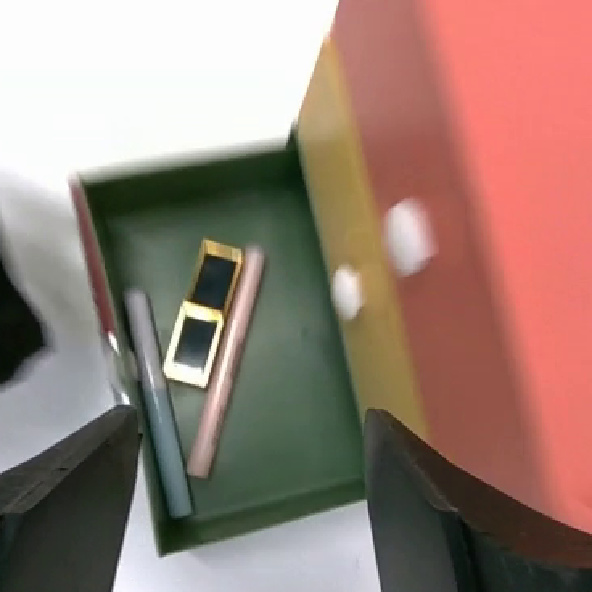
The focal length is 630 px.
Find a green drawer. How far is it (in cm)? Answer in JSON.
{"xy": [288, 457], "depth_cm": 35.5}
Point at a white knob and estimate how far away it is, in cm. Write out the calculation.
Position in the image: (411, 242)
Edges: (398, 203), (418, 269)
Apparent size = √((418 - 398)² + (269 - 203)²) = 69 px
True size ≈ 2.1 cm
Depth = focal length · true size / apparent size = 630 · 2.1 / 69 = 19.2 cm
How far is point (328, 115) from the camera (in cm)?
25.5
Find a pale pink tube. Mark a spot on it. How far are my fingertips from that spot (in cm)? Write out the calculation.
Where the fingertips would meet: pixel (248, 422), depth ≈ 14.9 cm
Pale pink tube: pixel (221, 385), depth ≈ 35.1 cm
Forward = object depth - fingertip depth = 35.1 - 14.9 = 20.2 cm
Right of the fingertips ≈ -2.3 cm
Down from the fingertips ≈ 0.5 cm
Total distance = √(forward² + right² + down²) = √(20.2² + (-2.3)² + 0.5²) = 20.3 cm
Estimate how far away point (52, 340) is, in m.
0.350
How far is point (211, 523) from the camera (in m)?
0.338
